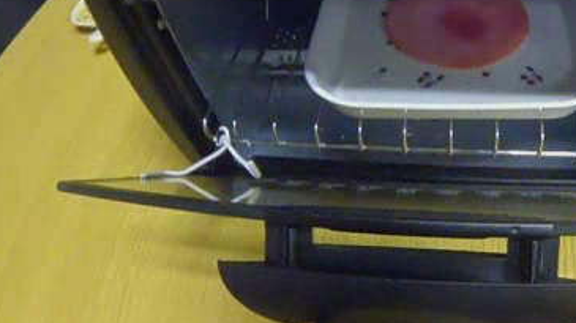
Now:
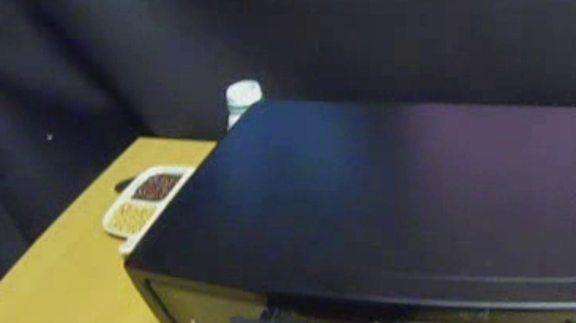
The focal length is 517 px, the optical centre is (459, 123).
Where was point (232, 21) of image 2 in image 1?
out of view
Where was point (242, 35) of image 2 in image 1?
out of view
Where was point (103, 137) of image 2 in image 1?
out of view
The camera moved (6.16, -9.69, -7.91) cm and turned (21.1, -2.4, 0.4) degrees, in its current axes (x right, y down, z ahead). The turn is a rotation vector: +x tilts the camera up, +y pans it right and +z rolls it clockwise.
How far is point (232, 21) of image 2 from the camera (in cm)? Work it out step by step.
Same point in image 1: out of view, so can't triangulate
Estimated depth ≈ 72.6 cm
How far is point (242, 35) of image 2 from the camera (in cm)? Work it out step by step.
Same point in image 1: out of view, so can't triangulate
Estimated depth ≈ 73.8 cm
